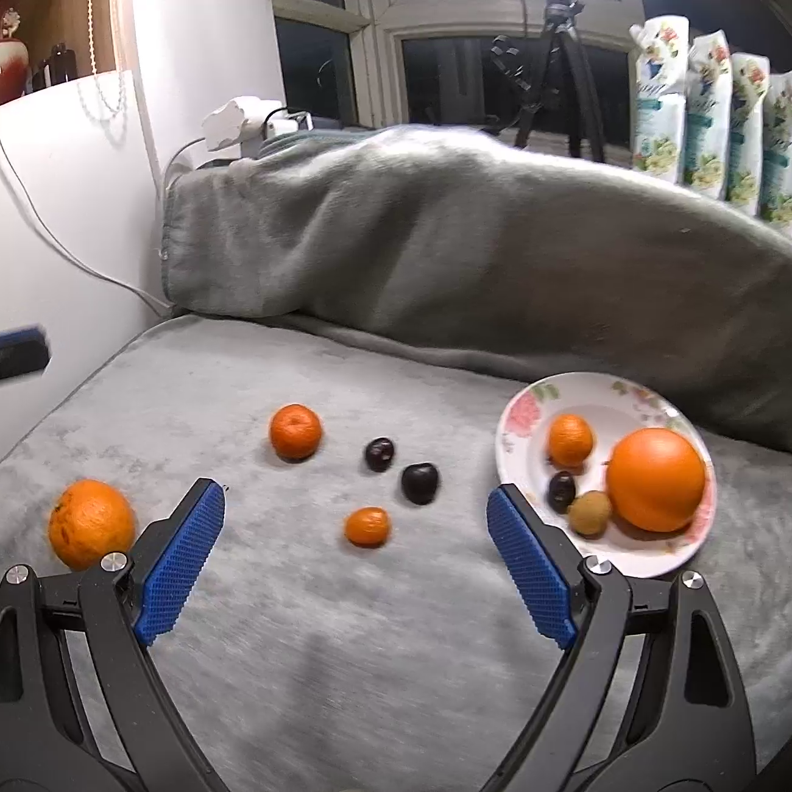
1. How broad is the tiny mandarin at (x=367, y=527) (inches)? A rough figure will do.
1
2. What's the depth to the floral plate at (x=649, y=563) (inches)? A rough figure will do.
6
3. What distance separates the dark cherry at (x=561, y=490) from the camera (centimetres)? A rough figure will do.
20
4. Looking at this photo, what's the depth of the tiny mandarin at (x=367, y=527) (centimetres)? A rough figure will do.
21
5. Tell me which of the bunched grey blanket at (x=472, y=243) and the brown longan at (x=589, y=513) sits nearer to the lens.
brown longan
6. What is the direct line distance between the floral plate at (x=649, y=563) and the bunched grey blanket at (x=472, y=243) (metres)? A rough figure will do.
0.26
